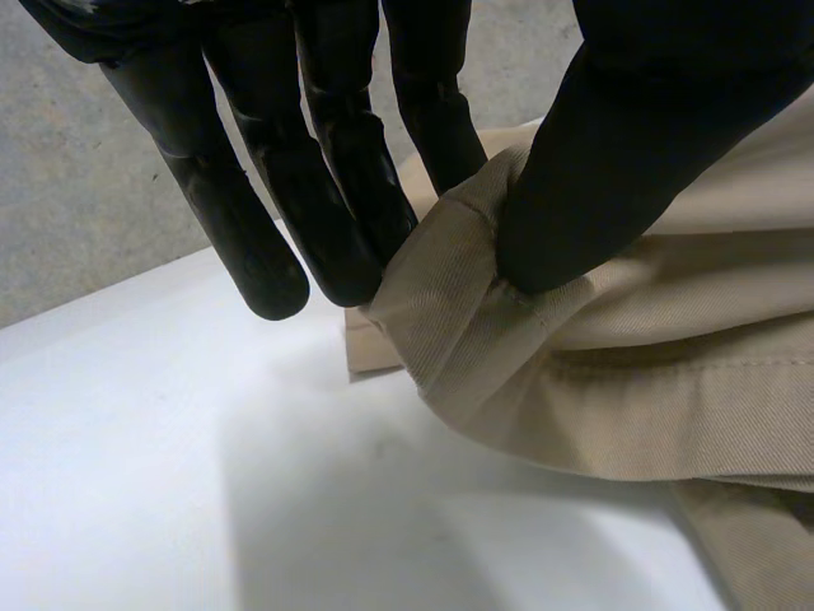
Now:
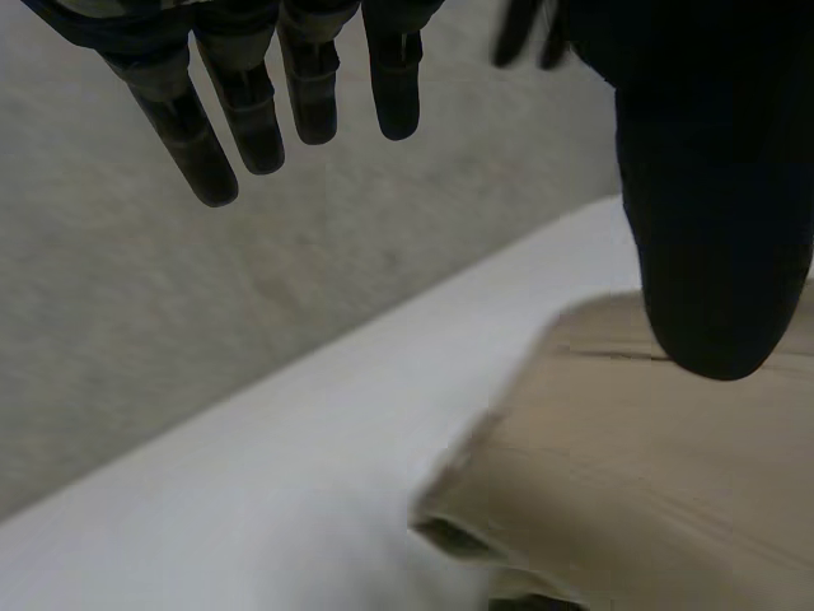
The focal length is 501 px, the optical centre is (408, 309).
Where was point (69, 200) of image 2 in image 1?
out of view
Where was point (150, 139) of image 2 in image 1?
out of view
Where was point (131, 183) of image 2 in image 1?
out of view
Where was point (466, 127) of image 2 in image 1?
out of view
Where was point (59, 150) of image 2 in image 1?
out of view
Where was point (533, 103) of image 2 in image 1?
out of view
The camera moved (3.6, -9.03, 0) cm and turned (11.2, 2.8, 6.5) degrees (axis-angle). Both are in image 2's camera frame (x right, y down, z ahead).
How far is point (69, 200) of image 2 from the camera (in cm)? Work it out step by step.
Same point in image 1: out of view, so can't triangulate
Depth: about 56.7 cm
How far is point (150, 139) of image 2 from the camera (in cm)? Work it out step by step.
Same point in image 1: out of view, so can't triangulate
Depth: about 60.0 cm
